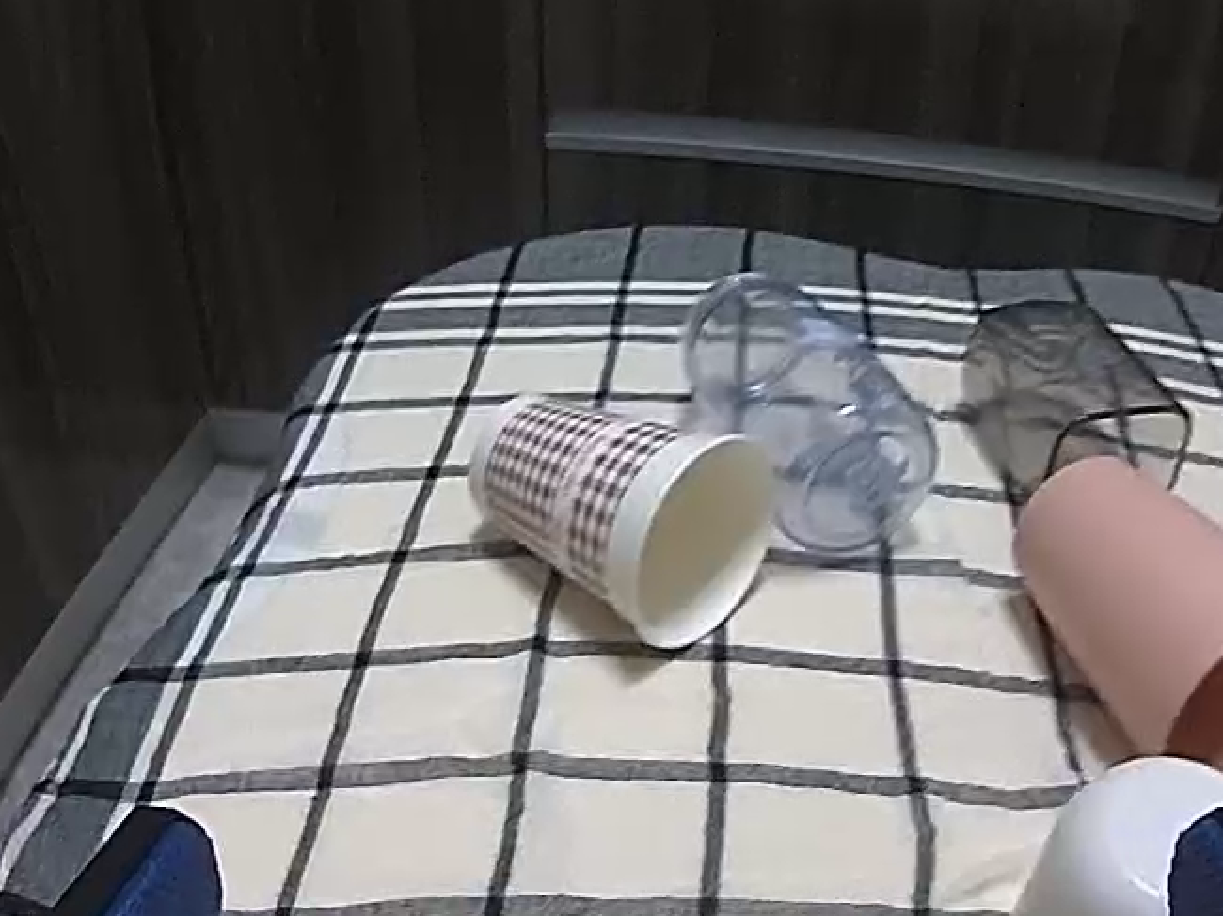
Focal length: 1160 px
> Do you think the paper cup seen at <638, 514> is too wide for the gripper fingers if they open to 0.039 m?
yes
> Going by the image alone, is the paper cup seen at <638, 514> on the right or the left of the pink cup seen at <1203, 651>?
left
